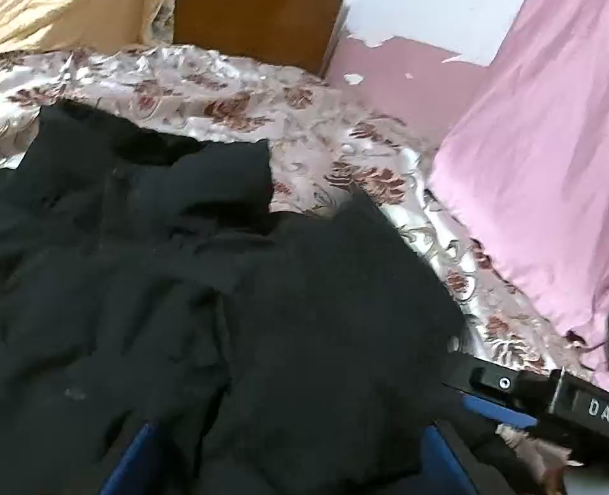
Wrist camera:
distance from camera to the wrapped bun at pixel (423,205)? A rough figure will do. no wrapped bun in view
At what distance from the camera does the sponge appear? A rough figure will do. not visible
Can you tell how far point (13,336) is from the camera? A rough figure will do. 7 inches
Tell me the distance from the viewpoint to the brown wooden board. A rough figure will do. 55 inches
